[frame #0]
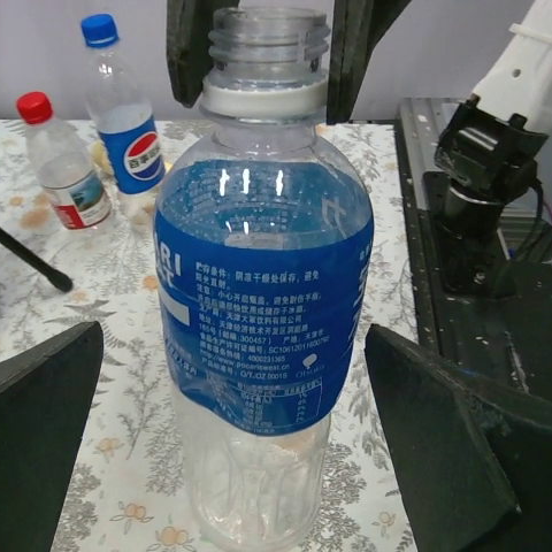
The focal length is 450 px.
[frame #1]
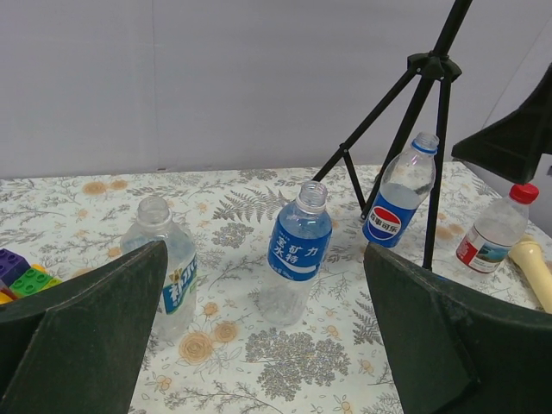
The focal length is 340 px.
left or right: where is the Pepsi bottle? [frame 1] Right.
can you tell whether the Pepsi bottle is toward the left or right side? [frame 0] Left.
